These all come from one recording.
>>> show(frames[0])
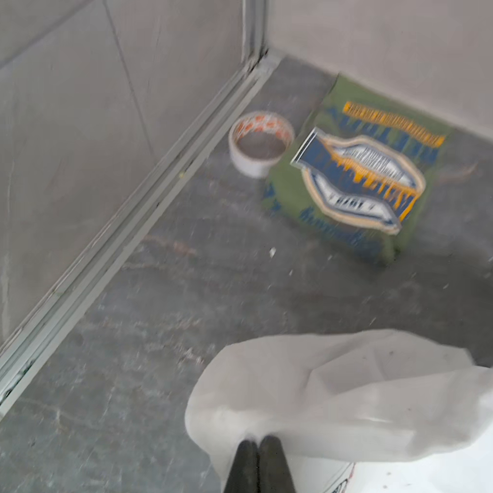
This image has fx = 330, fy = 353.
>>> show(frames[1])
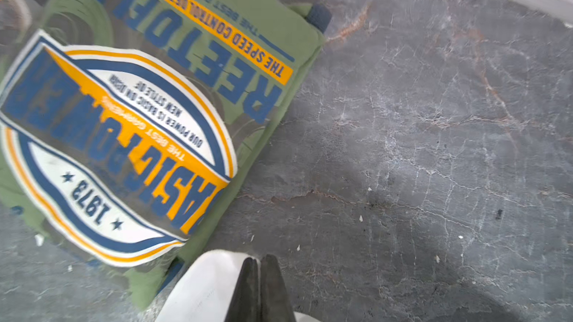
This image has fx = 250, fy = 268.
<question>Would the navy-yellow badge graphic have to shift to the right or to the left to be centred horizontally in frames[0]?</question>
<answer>left</answer>
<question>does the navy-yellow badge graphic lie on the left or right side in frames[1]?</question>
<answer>left</answer>
